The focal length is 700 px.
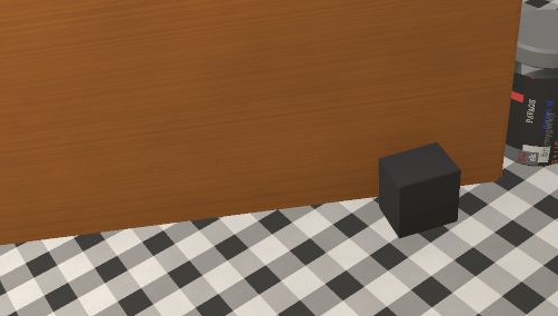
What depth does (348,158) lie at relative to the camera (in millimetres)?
495

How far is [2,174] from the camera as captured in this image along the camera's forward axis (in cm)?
47.5

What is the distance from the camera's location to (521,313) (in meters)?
0.432

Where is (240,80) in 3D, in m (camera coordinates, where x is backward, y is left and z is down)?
(-0.446, 0.025, -0.049)

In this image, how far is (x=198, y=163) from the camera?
0.485m

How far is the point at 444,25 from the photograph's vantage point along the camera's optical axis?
43.5cm

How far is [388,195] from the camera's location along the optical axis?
0.482 meters

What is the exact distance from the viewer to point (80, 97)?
442 millimetres

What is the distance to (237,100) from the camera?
45.5 centimetres

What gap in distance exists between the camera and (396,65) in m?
0.450

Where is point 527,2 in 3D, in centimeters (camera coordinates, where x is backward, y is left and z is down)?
(-71.6, -24.8, -15.6)
